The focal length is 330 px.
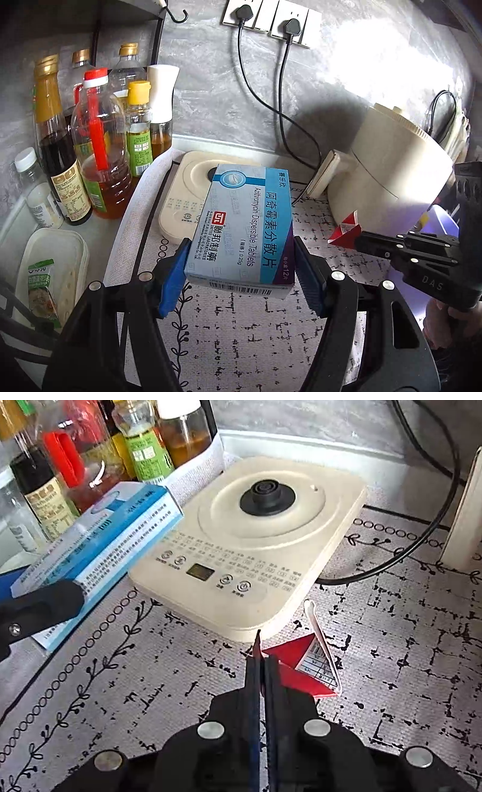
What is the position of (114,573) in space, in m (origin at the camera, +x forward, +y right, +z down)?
(0.156, -0.062, -0.011)

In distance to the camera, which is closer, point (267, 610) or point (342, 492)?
point (267, 610)

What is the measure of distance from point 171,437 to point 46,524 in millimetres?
194

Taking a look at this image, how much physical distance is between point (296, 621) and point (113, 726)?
0.169m

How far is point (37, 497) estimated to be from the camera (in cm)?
33.2

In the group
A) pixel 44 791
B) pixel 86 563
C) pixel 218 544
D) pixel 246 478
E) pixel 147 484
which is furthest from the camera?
pixel 246 478

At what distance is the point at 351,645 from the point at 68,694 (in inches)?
9.61

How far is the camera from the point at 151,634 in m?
0.287

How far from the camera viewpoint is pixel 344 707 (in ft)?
0.693

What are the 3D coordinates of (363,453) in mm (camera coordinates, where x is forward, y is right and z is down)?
(318, 131, -153)

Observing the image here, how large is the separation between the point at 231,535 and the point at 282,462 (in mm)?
135

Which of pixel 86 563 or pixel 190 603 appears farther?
pixel 190 603

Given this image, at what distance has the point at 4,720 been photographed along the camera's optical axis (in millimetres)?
251

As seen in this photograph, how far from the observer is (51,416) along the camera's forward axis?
0.867 ft

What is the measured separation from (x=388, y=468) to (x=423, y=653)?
19.8cm

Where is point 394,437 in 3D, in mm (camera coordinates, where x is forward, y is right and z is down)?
(288, 158, -162)

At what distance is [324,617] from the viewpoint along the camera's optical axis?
0.853ft

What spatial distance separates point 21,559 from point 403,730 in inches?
18.66

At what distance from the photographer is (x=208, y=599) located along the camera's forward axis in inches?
10.28

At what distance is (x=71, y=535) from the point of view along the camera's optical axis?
0.176 m

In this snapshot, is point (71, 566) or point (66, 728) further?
point (66, 728)

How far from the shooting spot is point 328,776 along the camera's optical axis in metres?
0.064

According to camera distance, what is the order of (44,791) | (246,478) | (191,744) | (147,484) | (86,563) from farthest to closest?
1. (246,478)
2. (44,791)
3. (147,484)
4. (86,563)
5. (191,744)
